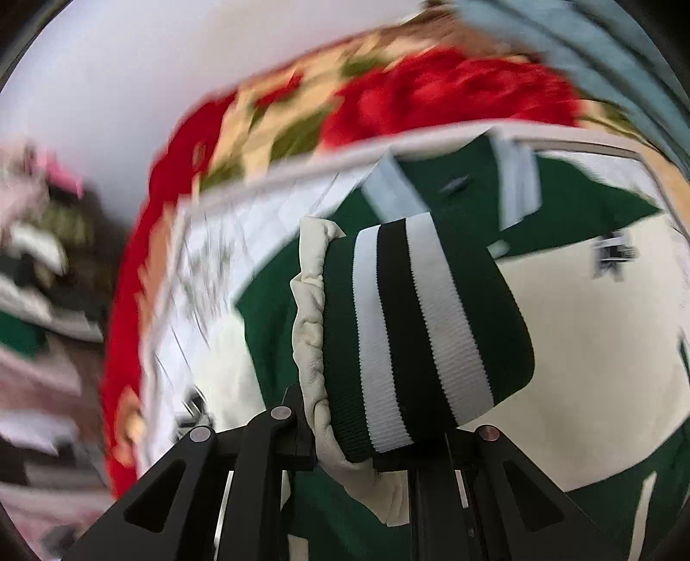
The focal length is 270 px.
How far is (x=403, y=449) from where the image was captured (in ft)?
0.21

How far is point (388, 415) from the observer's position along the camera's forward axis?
0.06 metres

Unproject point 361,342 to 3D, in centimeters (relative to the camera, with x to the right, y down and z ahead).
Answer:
(0.4, 1.3, 6.9)

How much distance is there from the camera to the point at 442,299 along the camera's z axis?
6.3 cm

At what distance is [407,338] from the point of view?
6.4cm

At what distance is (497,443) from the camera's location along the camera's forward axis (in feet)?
0.20

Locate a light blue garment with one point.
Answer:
[595, 52]

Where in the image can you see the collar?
(519, 180)

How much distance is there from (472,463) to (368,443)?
3.4 centimetres

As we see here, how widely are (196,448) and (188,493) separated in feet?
0.05

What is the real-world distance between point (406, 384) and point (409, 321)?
16mm

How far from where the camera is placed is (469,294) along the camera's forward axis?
61 mm

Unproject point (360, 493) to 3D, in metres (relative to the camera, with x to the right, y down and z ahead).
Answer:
(0.005, 0.072, 0.076)

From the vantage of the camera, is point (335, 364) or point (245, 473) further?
point (335, 364)

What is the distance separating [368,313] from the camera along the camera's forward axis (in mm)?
71

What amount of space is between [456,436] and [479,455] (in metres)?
0.01

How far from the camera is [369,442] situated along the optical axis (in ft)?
0.20
